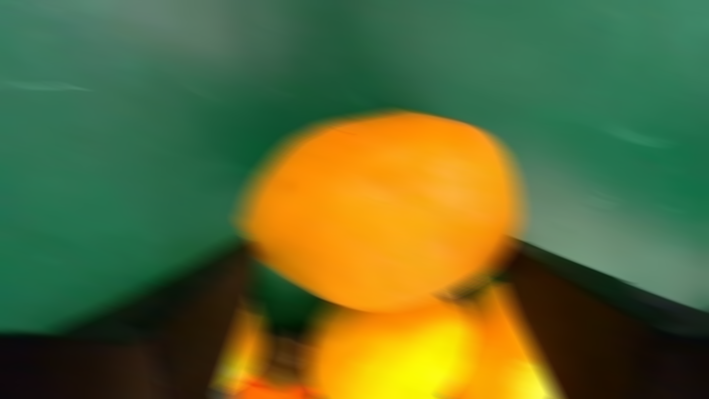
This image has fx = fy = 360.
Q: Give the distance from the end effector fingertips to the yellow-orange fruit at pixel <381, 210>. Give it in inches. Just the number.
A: 1.1
